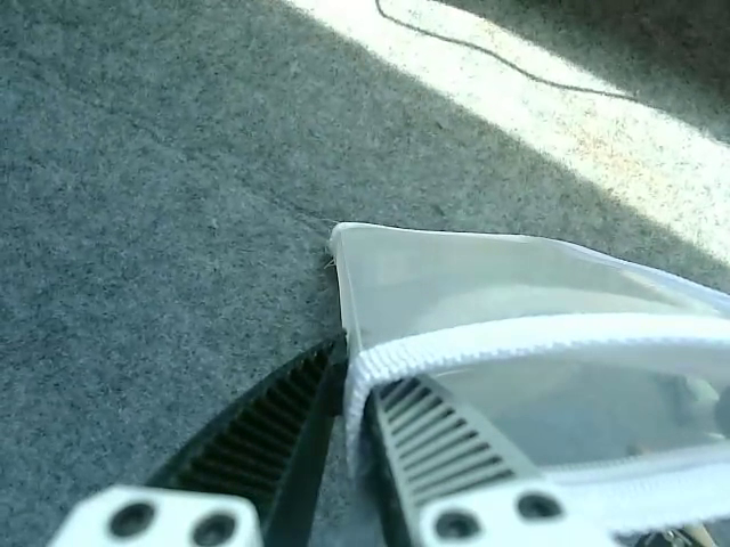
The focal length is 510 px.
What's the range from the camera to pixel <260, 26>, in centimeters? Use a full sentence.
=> The distance from the camera to pixel <260, 26> is 33.1cm.
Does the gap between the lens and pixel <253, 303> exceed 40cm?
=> No.
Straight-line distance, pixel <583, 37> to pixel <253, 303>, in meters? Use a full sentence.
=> Taking depth into account, pixel <583, 37> and pixel <253, 303> are 0.272m apart.
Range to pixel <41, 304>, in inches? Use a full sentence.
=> The depth of pixel <41, 304> is 11.8in.
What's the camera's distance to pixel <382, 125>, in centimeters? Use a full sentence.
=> Pixel <382, 125> has a depth from the camera of 32.4cm.
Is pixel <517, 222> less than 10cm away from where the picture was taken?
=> No.
